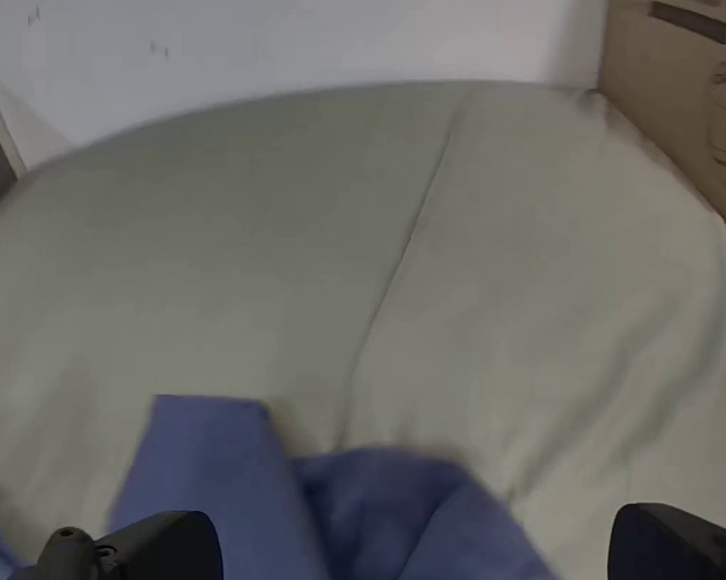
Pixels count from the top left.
Query: please estimate depth for pixel (209, 100)
In inches, please.
Result: around 33.0 in
Query: At what distance from the camera does pixel (483, 125) appear? In inches, please.
Result: around 22.7 in
Query: Camera-to-pixel (319, 178) range? In inches, please.
Result: around 19.5 in
Query: What is the distance between the camera and pixel (294, 92)? In inches, please.
Result: around 32.3 in
Query: depth check: pixel (568, 209) vs pixel (109, 127), which is farther
Result: pixel (109, 127)
